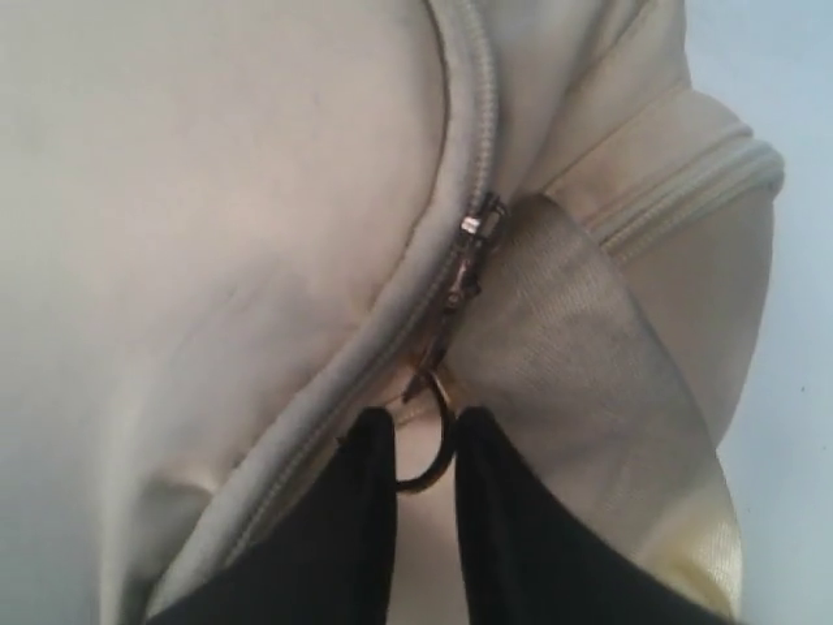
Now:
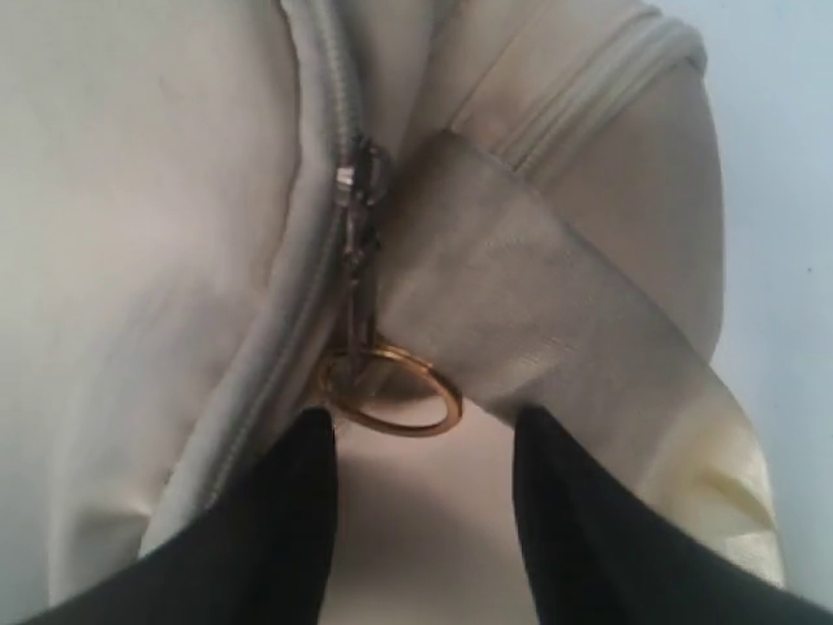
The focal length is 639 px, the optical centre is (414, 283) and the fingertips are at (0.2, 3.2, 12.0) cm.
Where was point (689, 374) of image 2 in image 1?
[700, 464]
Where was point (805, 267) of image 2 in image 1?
[800, 386]
